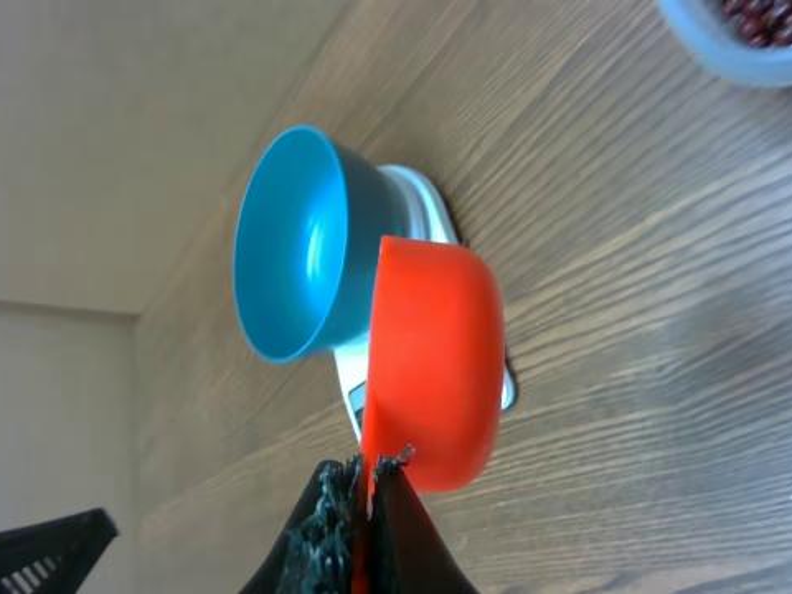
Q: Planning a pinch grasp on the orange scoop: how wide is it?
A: Something like 0.028 meters.
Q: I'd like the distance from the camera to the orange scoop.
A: Approximately 0.107 meters.
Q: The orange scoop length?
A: My estimate is 0.054 meters.
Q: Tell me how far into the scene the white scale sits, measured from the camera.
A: Roughly 0.374 meters from the viewpoint.
